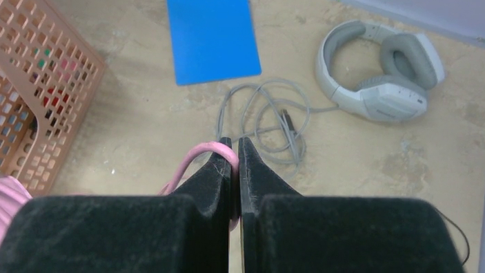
Of the left or right border of the picture, which does the grey headset sit away from? left
If this image were projected onto a see-through screen, is the grey headset on the right or left for viewers on the projector's side? right
Facing the same way as the lens, would the dark ear cushion at (404, 60) be off to your right or left? right
